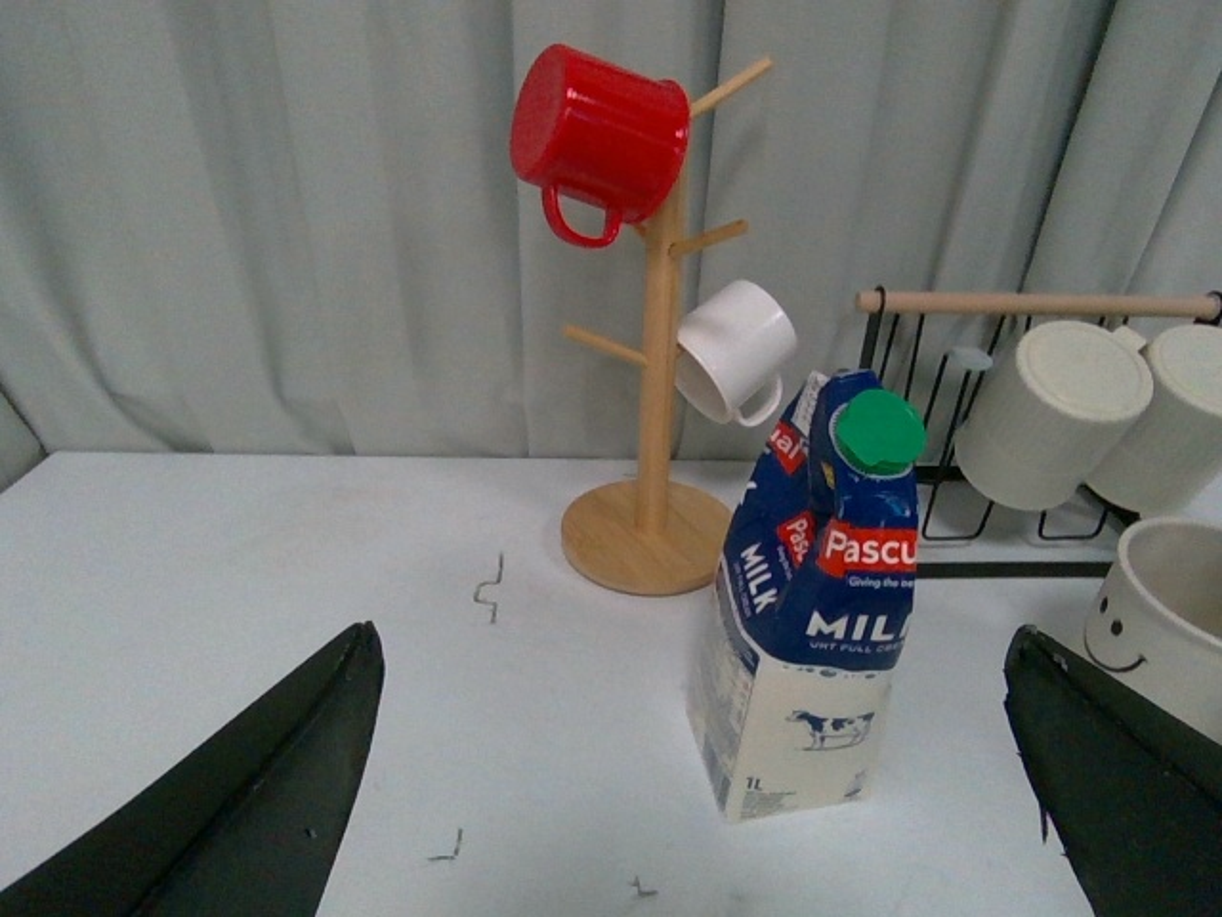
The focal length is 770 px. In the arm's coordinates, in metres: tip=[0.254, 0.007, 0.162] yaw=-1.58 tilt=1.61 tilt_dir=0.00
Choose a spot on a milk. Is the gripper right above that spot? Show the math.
Milk: pixel (812, 612)
Spot straight below the gripper: below the picture
Error right in the picture ~ 0.071 m
Error up in the picture ~ 0.148 m
Picture right, in the arm's axes = (cos(yaw), sin(yaw)) = (cos(-1.58), sin(-1.58)) = (-0.009, -1.000)
Picture up, in the arm's axes = (-sin(yaw), cos(yaw)) = (1.000, -0.009)
Move = error right * picture right + error up * picture up = 0.071 * (-0.009, -1.000) + 0.148 * (1.000, -0.009) = (0.147, -0.072) m
Goal = tip + move = (0.254, 0.007) + (0.147, -0.072) = (0.401, -0.065) m
Length of the move = sqrt(0.147**2 + (-0.072)**2) = 0.164 m
Lined up (within 0.02 m)? 0.164 >= 0.02, so no
